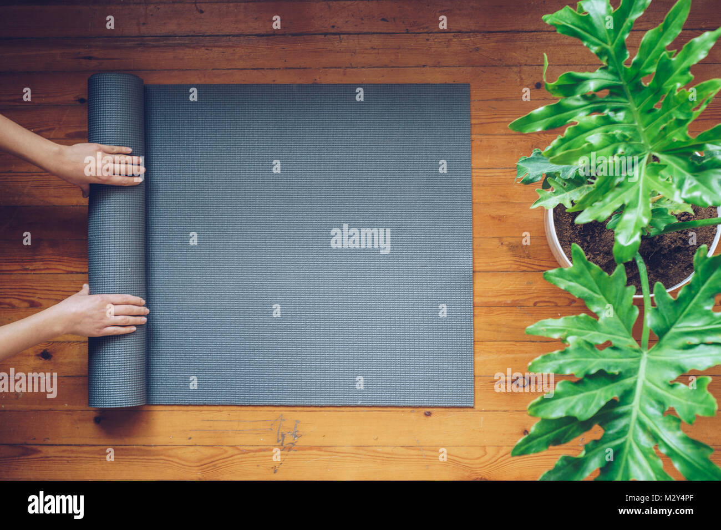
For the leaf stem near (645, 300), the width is 10 mm.
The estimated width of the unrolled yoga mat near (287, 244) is 622 mm.
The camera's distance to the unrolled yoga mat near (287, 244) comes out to 1042 mm.
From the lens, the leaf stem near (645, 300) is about 762 mm away.
